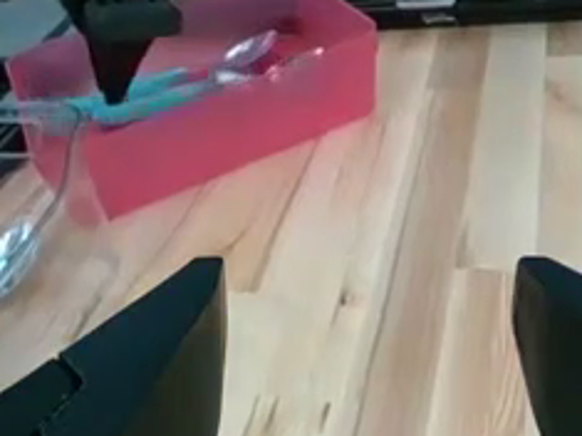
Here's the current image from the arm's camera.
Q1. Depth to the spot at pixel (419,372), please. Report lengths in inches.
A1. approx. 15.9 inches

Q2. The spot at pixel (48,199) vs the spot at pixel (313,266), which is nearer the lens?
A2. the spot at pixel (313,266)

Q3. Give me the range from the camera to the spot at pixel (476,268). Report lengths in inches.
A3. approx. 17.8 inches

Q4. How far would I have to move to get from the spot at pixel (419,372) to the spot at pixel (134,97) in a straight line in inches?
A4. approx. 14.5 inches

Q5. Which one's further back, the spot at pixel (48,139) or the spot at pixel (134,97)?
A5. the spot at pixel (134,97)

